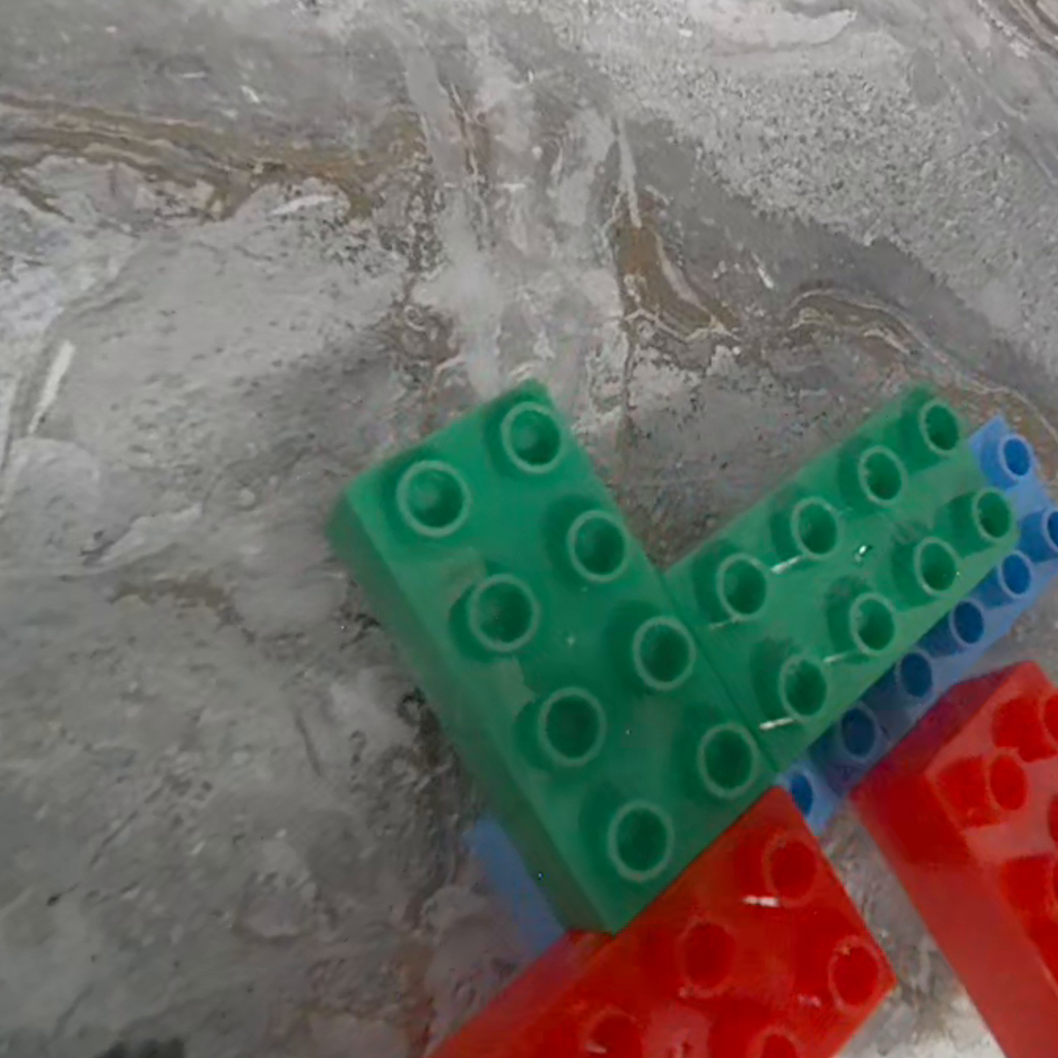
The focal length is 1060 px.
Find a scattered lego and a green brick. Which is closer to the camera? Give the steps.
Scattered lego: at (1002, 817), depth ≈ 16.1 cm
Green brick: at (518, 594), depth ≈ 13.5 cm
Comparison: 13.5 < 16.1
Closer: green brick
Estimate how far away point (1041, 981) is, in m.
0.155
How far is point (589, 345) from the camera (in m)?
0.198
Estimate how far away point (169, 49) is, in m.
0.175
